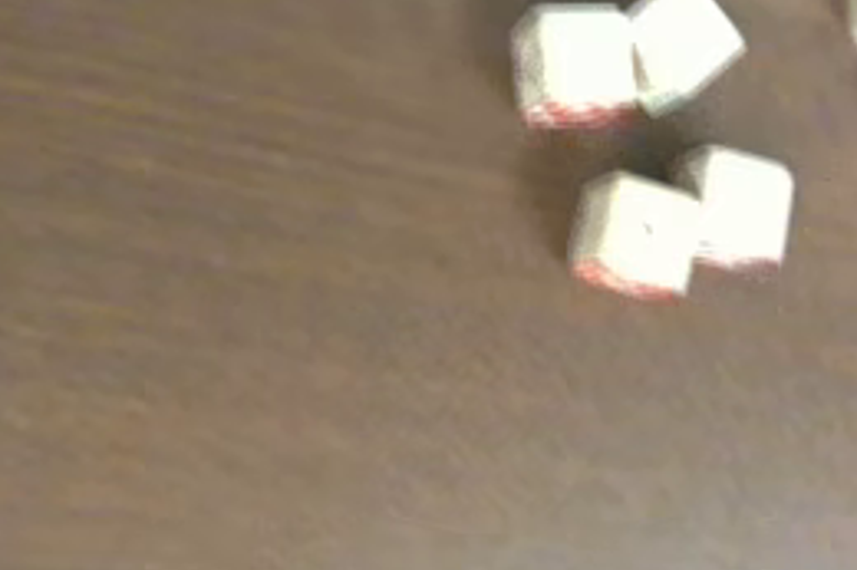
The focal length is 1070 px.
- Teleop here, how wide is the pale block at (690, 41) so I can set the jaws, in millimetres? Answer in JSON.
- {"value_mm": 36}
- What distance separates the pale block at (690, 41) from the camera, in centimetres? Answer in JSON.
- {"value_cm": 36.0}
